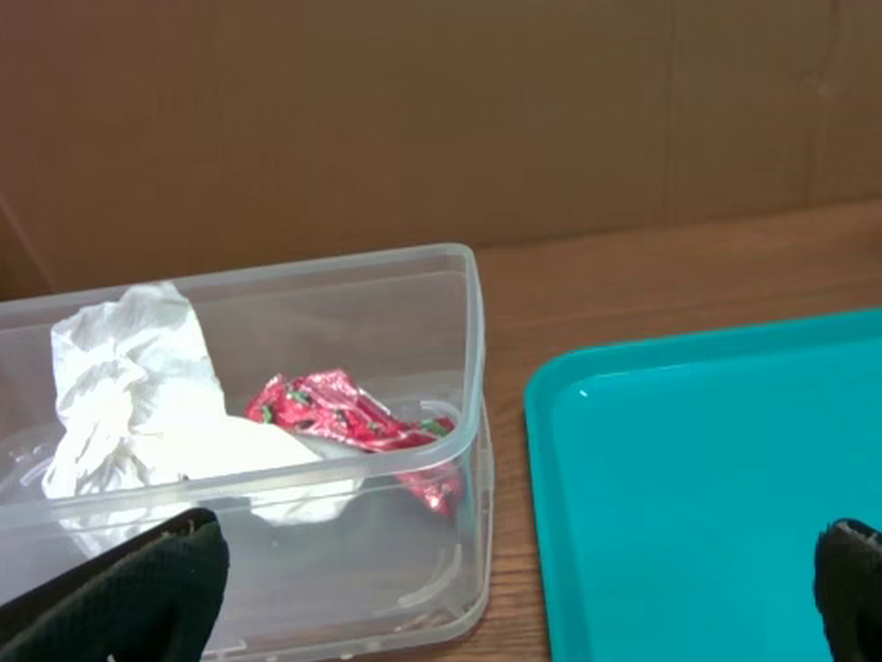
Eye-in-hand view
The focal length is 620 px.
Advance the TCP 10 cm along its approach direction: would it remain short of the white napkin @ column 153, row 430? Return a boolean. True
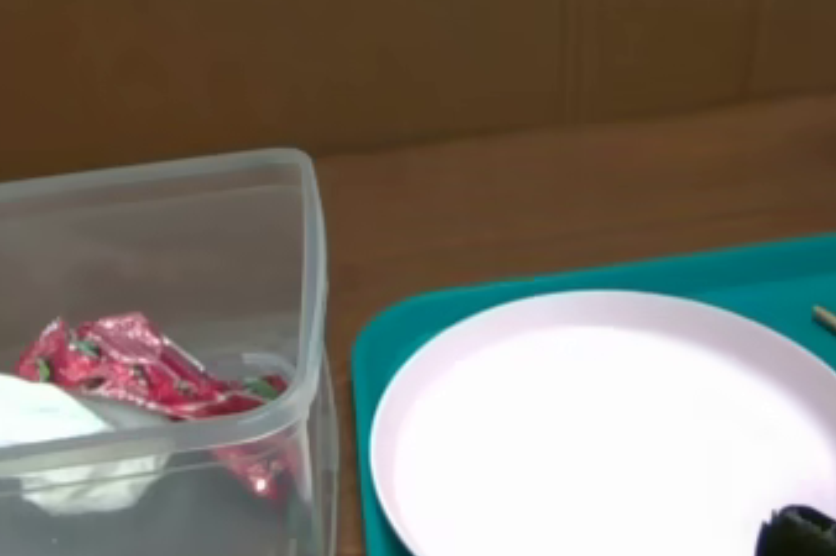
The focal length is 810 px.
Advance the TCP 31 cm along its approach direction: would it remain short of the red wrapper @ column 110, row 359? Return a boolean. False
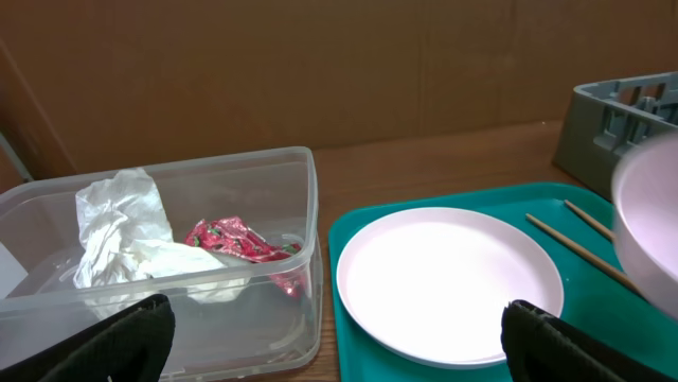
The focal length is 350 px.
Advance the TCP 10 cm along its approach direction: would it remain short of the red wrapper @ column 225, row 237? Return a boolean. True
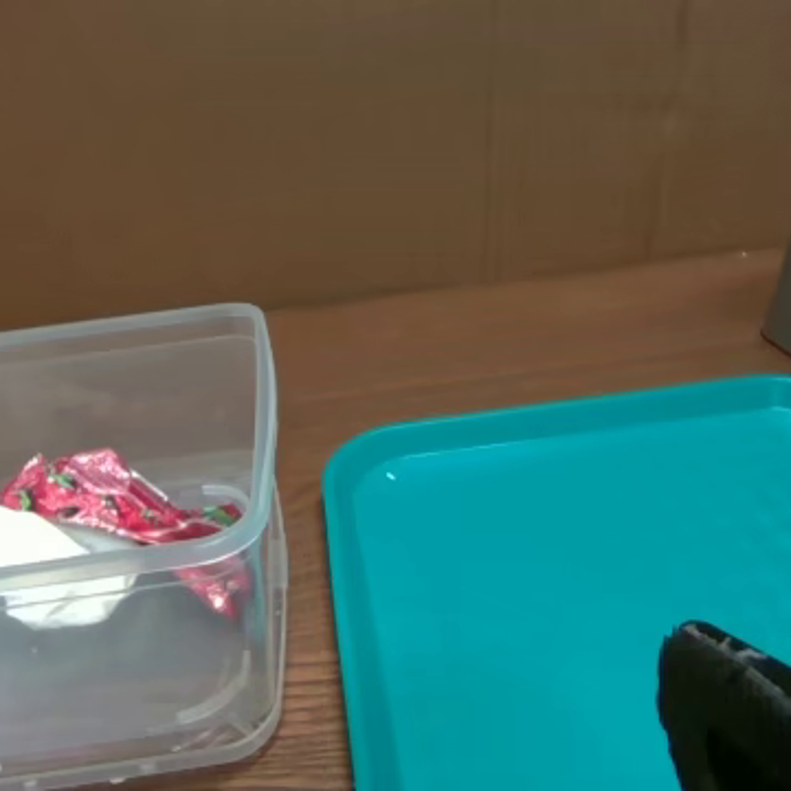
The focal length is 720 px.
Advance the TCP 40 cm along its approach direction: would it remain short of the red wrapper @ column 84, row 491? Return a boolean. False
